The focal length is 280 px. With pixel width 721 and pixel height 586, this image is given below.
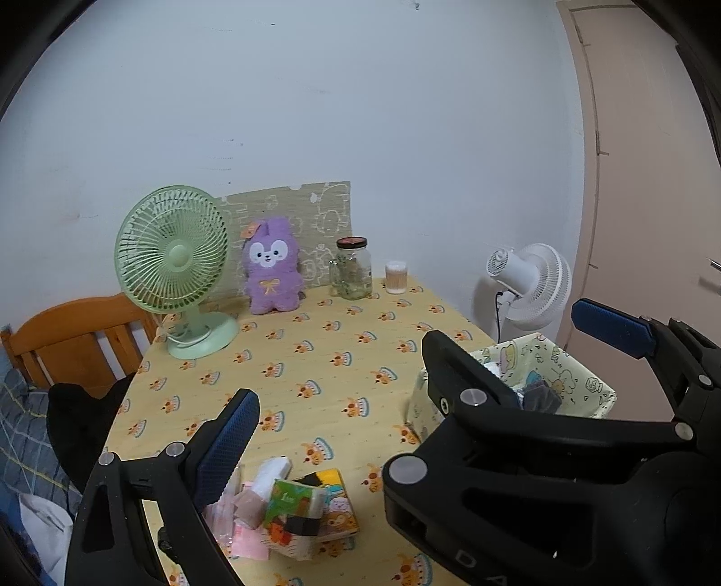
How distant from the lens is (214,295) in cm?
66.4

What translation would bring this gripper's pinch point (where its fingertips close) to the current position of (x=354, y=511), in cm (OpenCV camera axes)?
(-0.9, 16.3, 9.9)

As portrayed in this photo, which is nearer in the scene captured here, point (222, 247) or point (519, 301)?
point (222, 247)

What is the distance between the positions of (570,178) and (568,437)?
1.291 meters

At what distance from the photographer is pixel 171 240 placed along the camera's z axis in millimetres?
342

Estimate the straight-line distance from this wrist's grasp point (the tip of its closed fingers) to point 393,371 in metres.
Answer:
0.305

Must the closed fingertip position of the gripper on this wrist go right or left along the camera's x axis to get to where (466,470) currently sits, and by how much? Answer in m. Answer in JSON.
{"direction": "right", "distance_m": 0.023}

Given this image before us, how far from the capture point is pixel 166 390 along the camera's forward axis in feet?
1.246

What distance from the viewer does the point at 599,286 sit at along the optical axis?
876 millimetres

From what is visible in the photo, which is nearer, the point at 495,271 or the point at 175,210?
the point at 175,210

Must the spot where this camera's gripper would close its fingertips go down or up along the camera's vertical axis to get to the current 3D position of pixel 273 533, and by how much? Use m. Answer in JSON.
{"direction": "down", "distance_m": 0.158}

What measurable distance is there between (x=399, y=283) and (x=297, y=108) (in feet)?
1.689

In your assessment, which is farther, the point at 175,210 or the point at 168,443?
the point at 175,210

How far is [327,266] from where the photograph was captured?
28.84 inches

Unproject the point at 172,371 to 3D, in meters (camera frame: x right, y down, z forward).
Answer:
(-0.360, 0.105, 0.426)

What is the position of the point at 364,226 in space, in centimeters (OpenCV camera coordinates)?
(0.2, -23.4, 71.1)

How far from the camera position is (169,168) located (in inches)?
18.92

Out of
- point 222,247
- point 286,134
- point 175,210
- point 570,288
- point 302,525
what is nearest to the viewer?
point 302,525

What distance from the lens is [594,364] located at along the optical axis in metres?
0.954

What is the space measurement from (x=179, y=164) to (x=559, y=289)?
3.448 feet

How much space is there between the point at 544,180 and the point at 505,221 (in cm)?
27.4

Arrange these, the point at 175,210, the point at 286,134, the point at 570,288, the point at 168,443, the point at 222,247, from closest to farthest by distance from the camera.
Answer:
the point at 168,443 → the point at 175,210 → the point at 222,247 → the point at 286,134 → the point at 570,288

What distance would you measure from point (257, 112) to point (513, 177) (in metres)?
0.810

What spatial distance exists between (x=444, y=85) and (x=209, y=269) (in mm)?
780

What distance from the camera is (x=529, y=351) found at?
32.7 centimetres

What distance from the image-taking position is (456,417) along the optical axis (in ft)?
0.213

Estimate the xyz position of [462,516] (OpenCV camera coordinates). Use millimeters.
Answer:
(19, 40, 42)
